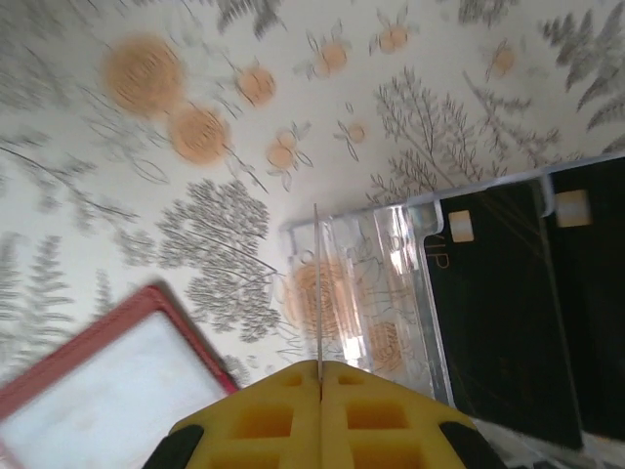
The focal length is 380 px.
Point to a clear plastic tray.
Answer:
[391, 283]

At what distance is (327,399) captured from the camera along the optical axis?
0.071m

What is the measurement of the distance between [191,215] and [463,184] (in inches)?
5.75

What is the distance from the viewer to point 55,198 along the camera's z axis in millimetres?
189

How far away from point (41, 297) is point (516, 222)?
0.703 ft

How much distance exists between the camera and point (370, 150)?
204 mm

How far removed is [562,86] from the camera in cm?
21.4

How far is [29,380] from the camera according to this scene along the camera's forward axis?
0.616 ft

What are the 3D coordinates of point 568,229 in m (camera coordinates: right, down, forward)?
(0.074, -0.001, 0.111)

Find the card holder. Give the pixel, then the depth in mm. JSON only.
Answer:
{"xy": [99, 382], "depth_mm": 189}

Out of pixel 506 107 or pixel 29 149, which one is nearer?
pixel 29 149

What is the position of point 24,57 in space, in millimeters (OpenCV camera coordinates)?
(-144, -88, 187)

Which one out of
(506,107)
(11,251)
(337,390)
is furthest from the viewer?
(506,107)

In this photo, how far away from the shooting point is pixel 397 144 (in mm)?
205

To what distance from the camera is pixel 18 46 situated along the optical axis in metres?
0.187

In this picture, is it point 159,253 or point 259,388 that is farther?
point 159,253

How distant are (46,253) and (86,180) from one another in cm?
4.2

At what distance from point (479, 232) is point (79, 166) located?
0.188 m

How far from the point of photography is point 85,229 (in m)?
0.191
